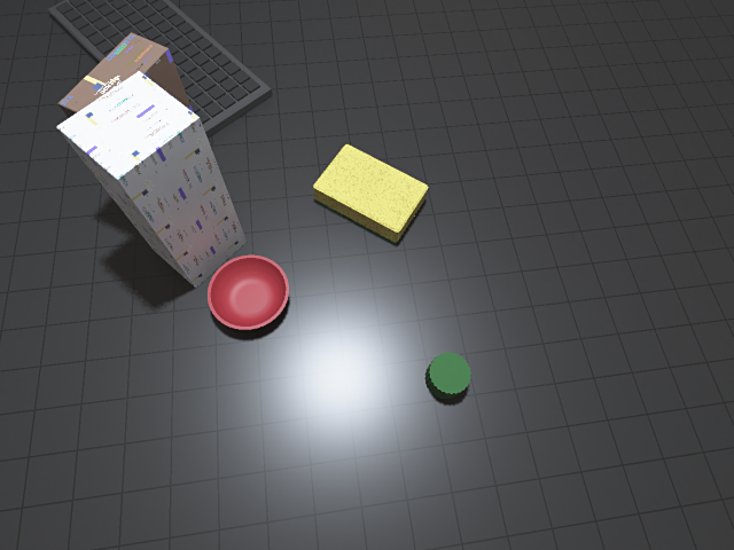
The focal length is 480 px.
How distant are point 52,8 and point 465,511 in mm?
781

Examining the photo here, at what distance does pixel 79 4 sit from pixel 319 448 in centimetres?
64.7

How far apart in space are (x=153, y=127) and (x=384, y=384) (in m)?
0.299

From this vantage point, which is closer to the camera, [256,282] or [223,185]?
[223,185]

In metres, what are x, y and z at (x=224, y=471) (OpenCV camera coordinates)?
(-0.128, 0.176, 0.431)

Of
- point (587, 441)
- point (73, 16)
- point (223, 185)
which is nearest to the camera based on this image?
point (223, 185)

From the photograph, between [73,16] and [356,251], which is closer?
[356,251]

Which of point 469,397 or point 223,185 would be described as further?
point 469,397

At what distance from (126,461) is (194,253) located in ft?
0.641

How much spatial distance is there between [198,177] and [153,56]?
0.110 meters

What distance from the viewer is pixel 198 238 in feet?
1.465

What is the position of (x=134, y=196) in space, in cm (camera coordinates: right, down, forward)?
(-16.7, -5.7, 34.7)

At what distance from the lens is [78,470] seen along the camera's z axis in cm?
42.6

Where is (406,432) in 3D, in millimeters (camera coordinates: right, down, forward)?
(37, 148, 452)

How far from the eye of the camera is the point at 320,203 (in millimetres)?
543

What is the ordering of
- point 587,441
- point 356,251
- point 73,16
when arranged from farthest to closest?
point 73,16 > point 356,251 > point 587,441

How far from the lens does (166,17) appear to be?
0.633 metres

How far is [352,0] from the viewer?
2.261ft

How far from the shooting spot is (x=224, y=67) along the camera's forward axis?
0.603 meters

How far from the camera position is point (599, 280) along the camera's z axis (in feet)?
1.729

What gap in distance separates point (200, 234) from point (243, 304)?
0.087 meters

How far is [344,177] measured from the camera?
1.728 feet

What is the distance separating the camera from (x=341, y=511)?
0.422 m
